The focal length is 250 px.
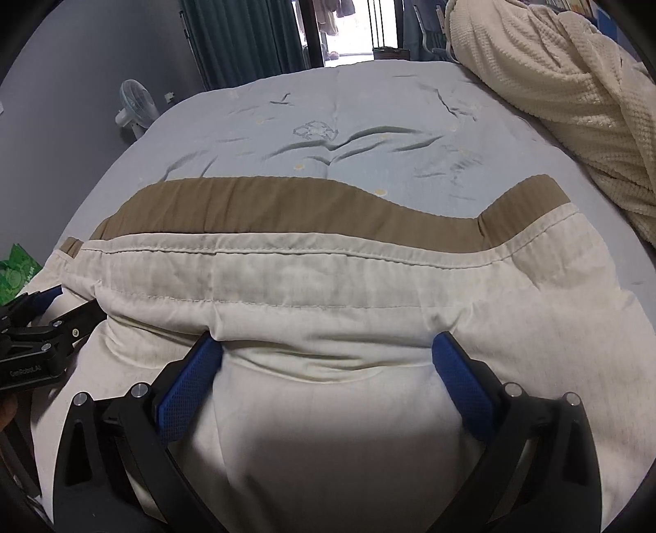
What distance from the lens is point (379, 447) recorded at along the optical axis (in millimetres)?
78

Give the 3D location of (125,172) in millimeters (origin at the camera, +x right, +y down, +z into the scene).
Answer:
(-439, -208, 387)

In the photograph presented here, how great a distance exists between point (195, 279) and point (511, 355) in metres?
0.144

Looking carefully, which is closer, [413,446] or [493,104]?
[413,446]

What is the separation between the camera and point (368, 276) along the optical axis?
4.02 inches

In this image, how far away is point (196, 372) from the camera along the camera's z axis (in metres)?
0.081

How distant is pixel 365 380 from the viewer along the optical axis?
97mm

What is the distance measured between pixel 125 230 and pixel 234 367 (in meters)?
0.088

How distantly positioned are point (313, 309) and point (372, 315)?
0.023 m

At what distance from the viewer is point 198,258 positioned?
0.307ft

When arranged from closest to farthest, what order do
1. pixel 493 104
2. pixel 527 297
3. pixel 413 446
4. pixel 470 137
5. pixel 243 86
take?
pixel 413 446, pixel 527 297, pixel 470 137, pixel 493 104, pixel 243 86

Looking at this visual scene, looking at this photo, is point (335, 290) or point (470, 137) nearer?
point (335, 290)

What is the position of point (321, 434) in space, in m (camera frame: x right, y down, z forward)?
(-0.003, 0.064, 0.082)

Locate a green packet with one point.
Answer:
(19,271)

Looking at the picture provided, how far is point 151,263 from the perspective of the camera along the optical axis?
9.1 centimetres

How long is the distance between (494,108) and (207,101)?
2.403 feet

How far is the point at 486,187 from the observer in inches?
8.39

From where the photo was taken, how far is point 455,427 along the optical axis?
7.7 centimetres
